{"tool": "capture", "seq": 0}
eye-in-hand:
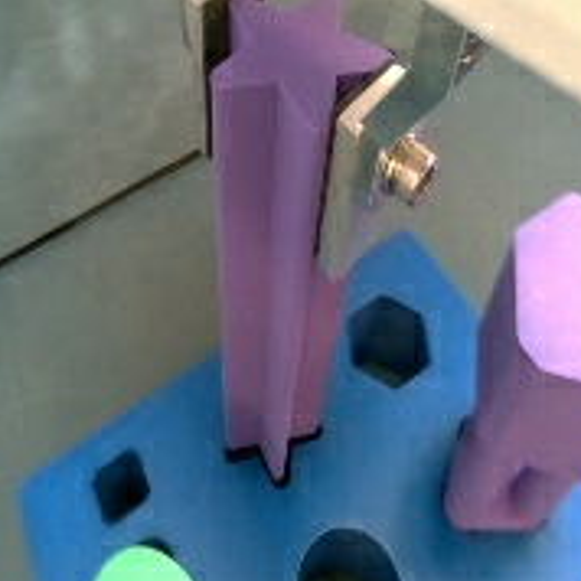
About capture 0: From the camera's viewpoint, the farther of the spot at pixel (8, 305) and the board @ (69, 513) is the spot at pixel (8, 305).
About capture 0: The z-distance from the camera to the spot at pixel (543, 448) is 16 cm.
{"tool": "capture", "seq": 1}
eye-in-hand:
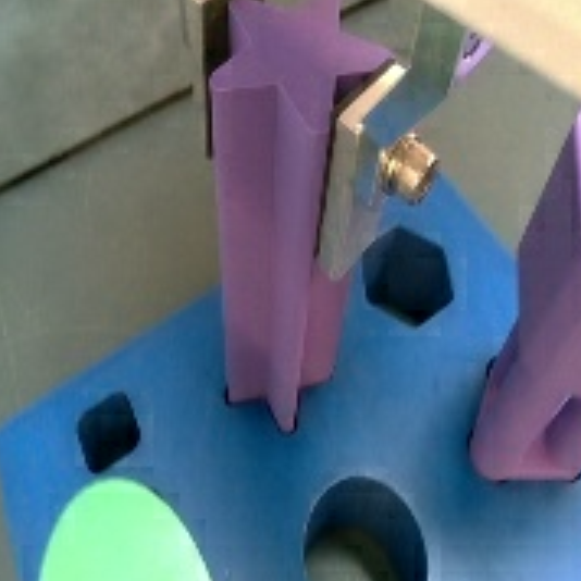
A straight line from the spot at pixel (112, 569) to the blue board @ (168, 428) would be 12 cm long.
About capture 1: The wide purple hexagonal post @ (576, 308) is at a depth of 13 cm.
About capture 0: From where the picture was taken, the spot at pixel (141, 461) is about 23 cm away.
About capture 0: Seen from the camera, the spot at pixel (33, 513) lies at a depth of 22 cm.
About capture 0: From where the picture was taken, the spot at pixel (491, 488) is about 19 cm away.
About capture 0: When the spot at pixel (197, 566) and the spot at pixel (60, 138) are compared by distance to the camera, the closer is the spot at pixel (197, 566).
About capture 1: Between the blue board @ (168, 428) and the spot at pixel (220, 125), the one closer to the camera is the spot at pixel (220, 125).
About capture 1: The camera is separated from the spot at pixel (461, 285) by 24 cm.
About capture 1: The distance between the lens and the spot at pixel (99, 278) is 30 cm.
